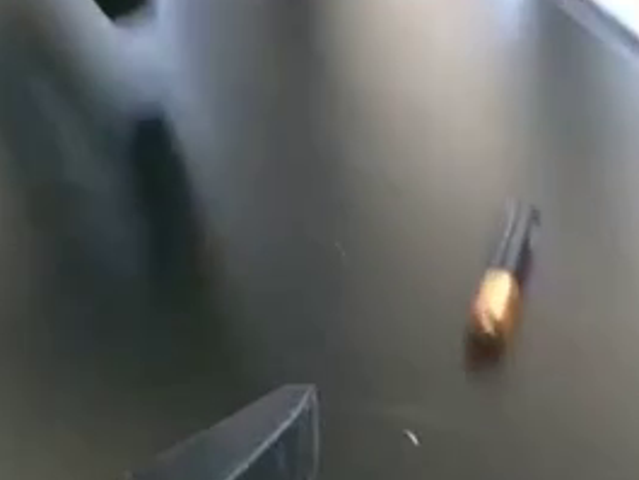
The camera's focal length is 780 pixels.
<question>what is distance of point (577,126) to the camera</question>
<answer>25.3 centimetres</answer>
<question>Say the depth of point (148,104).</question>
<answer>26.1 centimetres</answer>
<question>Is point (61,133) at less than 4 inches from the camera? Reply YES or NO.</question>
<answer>NO</answer>
